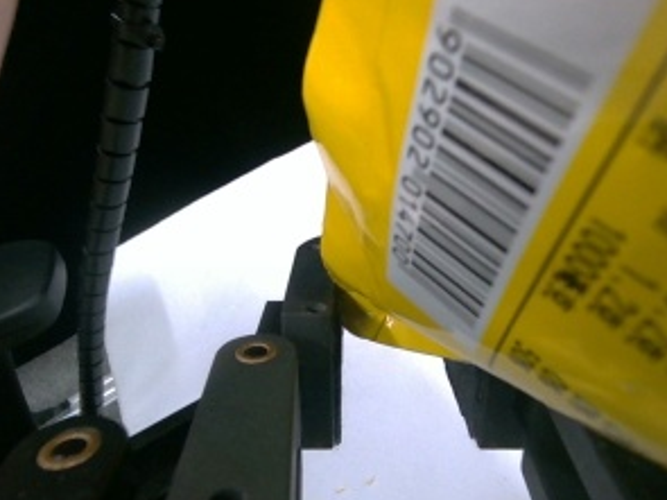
1. Point (272, 374) — depth? Reply in plain English.
It's roughly 7.1 centimeters from the lens.
2. How much farther away does point (315, 354) sit than point (234, 483)? Reply in plain English.
Around 3.2 centimeters deeper.
3. Work out how far point (134, 297) is from the camera's viewpoint. Reply in plain English.
Roughly 35.6 centimeters.
4. Tell me if point (157, 277) is farther away than point (78, 437). Reply YES or NO.
YES
5. dist point (234, 483) to point (272, 374)? Reply in plain English.
It's about 1.9 centimeters.
6. Point (134, 297) and point (78, 437): distance? Reply in plain English.
It's about 31.1 centimeters.
7. What is the distance between the camera and point (256, 204)? Reply in plain English.
I'd say 39.1 centimeters.
